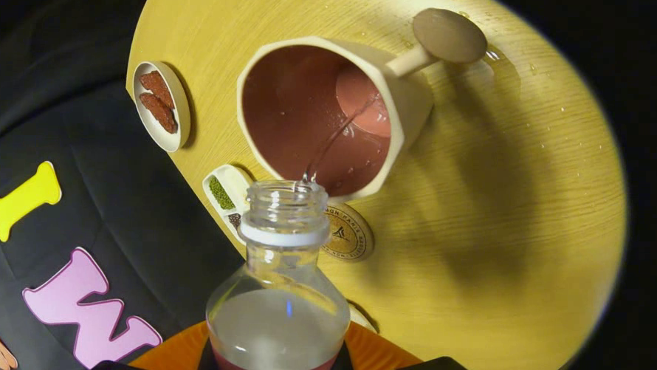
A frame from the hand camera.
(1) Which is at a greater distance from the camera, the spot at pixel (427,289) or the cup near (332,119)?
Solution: the spot at pixel (427,289)
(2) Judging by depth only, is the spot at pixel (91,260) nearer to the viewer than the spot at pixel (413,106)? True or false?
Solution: false
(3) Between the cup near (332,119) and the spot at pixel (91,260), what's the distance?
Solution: 672 millimeters
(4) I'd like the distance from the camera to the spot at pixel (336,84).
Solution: 163 millimeters
